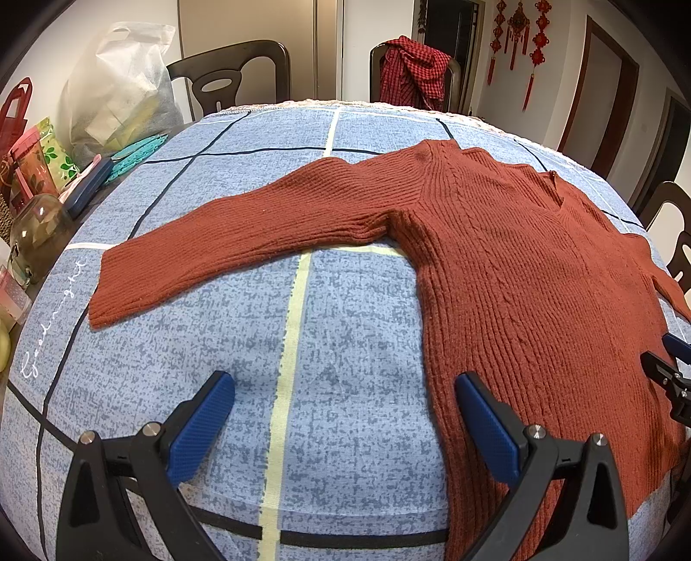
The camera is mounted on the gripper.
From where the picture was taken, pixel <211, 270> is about fourteen centimetres away.
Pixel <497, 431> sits seven centimetres from the camera.
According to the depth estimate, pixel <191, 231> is sixteen centimetres from the camera.
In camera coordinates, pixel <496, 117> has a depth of two hundred six centimetres.
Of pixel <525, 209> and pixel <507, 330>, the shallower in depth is pixel <507, 330>.
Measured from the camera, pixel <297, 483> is eight centimetres away.
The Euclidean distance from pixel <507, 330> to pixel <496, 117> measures three hundred twenty-two centimetres.
